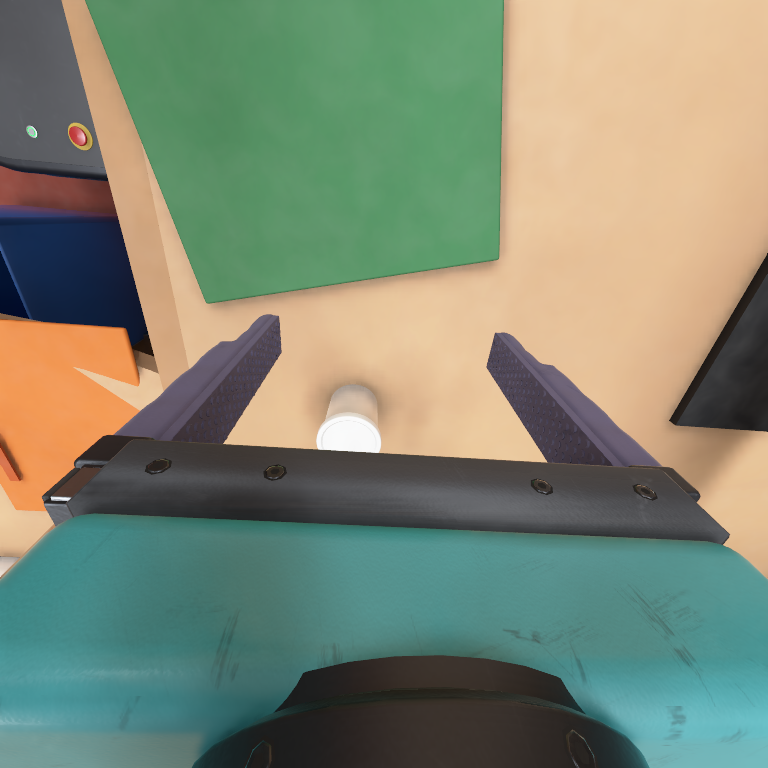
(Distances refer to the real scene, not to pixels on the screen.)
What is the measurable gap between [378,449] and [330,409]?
0.076 m

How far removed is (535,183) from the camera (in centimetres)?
33.7

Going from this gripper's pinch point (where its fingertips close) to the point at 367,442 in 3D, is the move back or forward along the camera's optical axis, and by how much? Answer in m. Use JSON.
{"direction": "forward", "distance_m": 0.180}

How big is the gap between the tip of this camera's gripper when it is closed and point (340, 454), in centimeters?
13.6

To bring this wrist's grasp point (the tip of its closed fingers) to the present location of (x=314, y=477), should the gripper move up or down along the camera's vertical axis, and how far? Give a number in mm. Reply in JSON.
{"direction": "down", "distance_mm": 45}

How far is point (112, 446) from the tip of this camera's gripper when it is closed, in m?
0.146

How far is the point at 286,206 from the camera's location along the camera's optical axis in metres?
0.334

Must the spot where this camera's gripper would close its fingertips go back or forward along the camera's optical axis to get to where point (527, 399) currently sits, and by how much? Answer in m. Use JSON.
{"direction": "back", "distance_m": 0.049}

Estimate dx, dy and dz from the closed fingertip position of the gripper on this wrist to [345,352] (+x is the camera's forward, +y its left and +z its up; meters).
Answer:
(0.216, 0.050, 0.014)

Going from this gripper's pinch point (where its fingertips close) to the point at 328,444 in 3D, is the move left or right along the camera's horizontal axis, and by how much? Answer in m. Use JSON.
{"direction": "left", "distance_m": 0.066}

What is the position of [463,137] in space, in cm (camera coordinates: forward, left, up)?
(30.9, -7.3, 22.7)

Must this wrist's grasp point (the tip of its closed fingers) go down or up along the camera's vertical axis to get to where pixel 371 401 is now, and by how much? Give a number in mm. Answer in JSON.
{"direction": "down", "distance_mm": 48}

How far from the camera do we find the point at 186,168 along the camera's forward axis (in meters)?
0.318

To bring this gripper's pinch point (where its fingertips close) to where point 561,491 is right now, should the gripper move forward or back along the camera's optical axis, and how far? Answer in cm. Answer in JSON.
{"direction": "back", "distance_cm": 13.3}

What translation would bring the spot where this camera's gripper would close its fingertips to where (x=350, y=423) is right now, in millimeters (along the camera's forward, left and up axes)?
(167, 39, -69)

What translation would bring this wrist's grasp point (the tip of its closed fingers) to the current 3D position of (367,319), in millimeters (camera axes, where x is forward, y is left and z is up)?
(196, 22, 52)

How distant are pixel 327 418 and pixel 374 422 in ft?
0.181

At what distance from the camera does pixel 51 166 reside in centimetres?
73.6

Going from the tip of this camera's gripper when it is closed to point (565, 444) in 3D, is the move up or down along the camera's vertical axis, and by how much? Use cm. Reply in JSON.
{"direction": "down", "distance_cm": 4.8}

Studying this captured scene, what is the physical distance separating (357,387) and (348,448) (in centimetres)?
8.4
